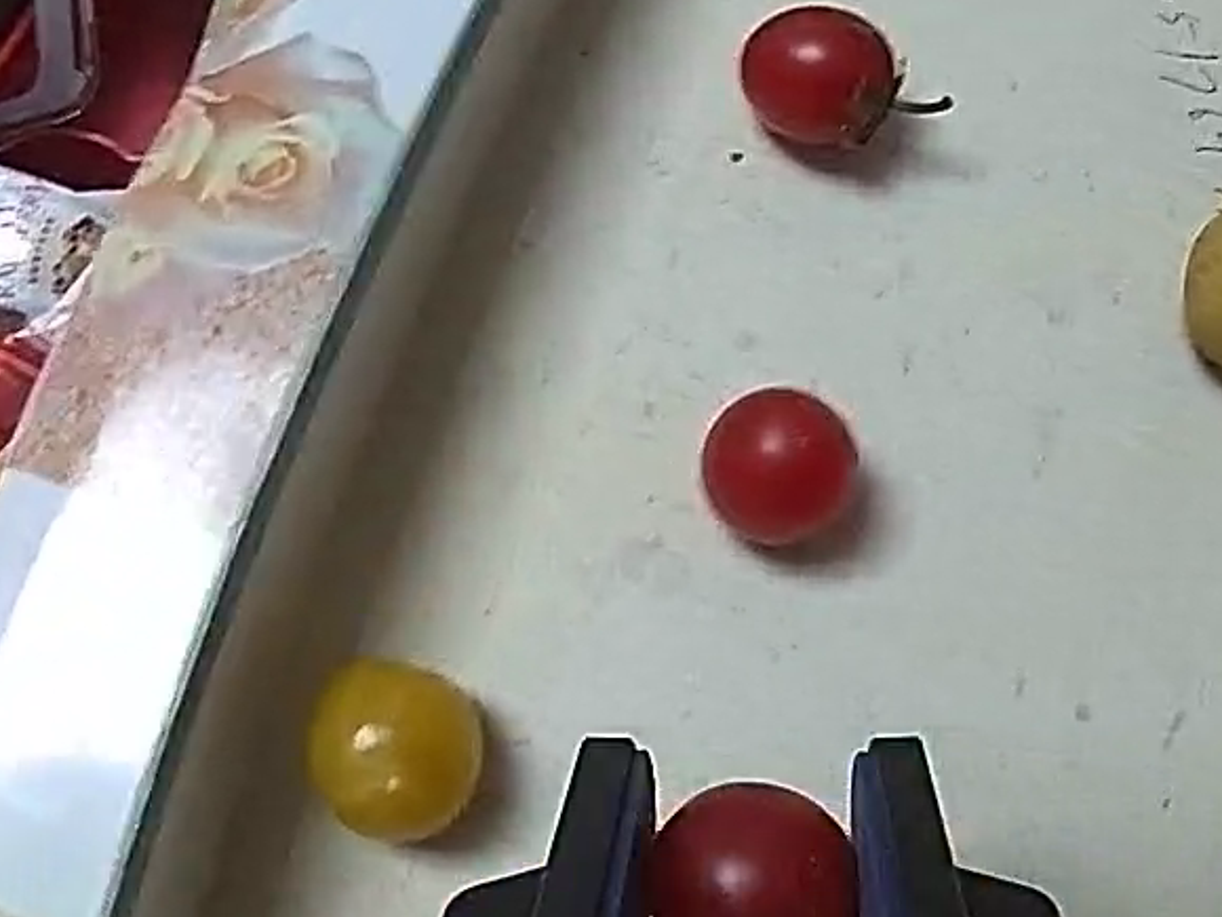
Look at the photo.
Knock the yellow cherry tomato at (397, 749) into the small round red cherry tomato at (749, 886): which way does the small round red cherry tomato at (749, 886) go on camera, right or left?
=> right
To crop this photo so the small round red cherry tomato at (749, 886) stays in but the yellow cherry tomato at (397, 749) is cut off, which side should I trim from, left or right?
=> left
